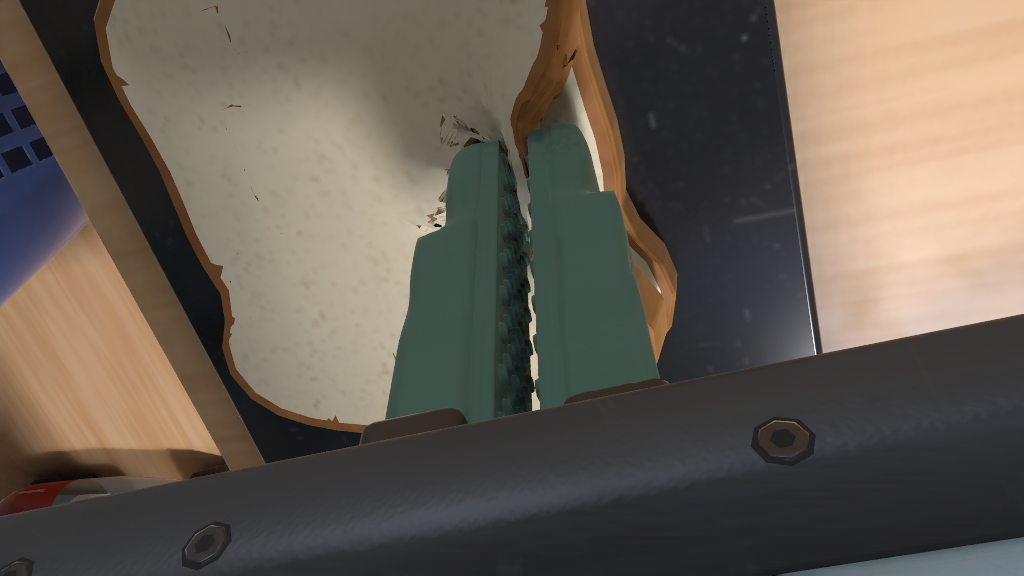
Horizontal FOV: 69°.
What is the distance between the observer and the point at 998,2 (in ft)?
0.501

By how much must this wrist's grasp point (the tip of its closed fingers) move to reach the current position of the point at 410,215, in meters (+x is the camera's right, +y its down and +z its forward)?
(-0.024, 0.007, 0.005)

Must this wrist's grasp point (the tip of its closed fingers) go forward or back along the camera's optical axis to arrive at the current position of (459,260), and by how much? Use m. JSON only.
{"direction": "back", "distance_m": 0.037}

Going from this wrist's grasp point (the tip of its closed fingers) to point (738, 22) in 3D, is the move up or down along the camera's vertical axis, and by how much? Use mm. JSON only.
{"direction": "up", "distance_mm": 30}

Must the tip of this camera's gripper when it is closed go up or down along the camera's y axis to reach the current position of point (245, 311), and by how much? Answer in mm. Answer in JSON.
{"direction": "down", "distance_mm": 28}

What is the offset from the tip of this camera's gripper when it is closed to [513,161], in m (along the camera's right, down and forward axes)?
(-0.003, -0.001, -0.010)

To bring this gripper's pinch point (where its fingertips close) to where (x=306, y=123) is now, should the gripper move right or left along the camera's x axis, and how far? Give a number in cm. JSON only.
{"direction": "left", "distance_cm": 4.4}

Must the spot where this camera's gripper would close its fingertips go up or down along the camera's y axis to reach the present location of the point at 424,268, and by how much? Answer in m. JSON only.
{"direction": "down", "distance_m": 0.019}

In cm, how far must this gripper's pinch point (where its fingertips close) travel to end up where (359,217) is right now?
3.7

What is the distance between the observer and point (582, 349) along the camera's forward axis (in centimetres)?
9.1

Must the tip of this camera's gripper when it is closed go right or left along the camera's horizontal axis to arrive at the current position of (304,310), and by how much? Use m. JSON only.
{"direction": "left", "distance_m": 0.051}

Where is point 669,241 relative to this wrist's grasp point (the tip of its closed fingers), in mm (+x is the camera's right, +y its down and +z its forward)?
(34, 12, 22)

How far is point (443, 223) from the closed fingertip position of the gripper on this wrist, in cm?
2.0

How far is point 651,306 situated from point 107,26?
12.4 cm

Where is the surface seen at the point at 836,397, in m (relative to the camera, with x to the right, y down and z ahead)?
(0.026, 0.009, 0.060)

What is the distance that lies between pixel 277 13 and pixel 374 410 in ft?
0.303

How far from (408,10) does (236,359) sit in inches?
3.82

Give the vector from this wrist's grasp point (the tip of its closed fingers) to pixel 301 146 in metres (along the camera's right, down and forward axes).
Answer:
(-0.046, -0.007, 0.002)

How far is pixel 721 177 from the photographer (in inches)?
6.44

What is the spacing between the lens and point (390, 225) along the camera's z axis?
0.157 meters
